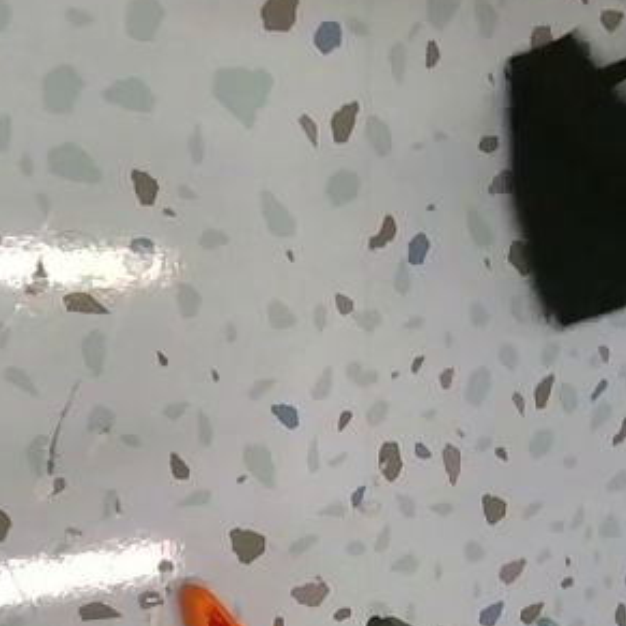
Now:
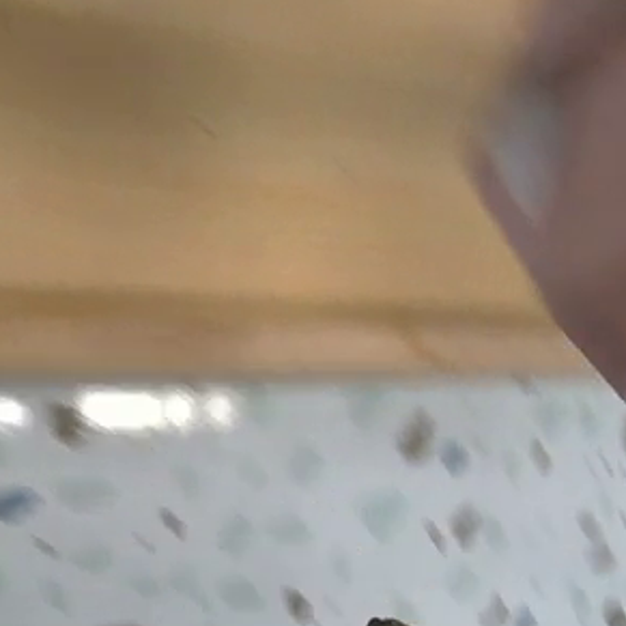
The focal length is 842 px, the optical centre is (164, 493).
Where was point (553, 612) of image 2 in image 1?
[450, 236]
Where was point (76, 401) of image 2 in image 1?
out of view
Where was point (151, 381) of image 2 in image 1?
out of view
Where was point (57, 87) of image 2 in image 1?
out of view
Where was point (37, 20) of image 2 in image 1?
out of view
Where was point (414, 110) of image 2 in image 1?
out of view
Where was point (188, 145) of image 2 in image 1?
out of view
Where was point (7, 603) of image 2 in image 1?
out of view
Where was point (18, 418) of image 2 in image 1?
out of view
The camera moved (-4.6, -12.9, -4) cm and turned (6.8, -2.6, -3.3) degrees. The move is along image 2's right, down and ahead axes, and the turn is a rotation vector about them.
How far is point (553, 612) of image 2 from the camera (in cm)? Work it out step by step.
Same point in image 1: (450, 236)
Lens distortion: small
With the camera's turn undone = (450, 236) rotated by (-6.8, 2.6, 3.3) degrees = (496, 356)
Parallax in y = 356 − 612 = -256 px
Pixels from centre = 356 − 493 = -137 px
Depth = (focal length × move down − pixels from centre × move ahead) / parallax = (842 × (-12.9) − (-137) × (-4)) / (-256) = (-10861.8 − 548) / (-256) = -11409.8 / (-256) = 44.6 cm
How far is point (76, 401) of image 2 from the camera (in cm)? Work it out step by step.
Same point in image 1: out of view, so can't triangulate
Depth ≈ 32.5 cm
